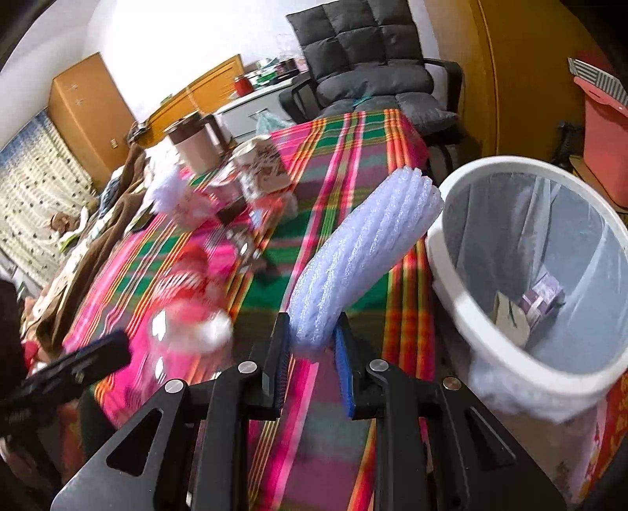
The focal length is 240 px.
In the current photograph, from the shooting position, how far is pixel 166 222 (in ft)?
1.252

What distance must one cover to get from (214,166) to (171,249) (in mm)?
254

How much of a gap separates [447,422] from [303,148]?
1.264 ft

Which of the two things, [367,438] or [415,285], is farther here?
[415,285]

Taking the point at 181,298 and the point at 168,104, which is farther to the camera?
the point at 168,104

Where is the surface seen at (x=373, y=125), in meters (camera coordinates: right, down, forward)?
(0.107, -0.219, 0.341)

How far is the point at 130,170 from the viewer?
1194mm

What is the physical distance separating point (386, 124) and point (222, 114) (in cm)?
90.5

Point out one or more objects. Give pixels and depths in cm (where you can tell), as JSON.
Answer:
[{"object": "white trash bin", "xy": [444, 252], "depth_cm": 14.4}, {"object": "white foam net sleeve", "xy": [365, 248]}]

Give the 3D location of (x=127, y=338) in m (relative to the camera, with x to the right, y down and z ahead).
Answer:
(-0.106, 0.046, 0.108)

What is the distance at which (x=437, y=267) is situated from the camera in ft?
0.460

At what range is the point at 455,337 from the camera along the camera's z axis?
0.487ft

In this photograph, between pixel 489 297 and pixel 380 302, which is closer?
pixel 380 302

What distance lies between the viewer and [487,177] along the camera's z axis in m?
0.190

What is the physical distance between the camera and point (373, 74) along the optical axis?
60.6 cm

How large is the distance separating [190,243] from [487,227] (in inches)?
14.45

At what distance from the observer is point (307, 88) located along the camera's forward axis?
75.4cm

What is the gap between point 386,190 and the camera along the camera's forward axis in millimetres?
118
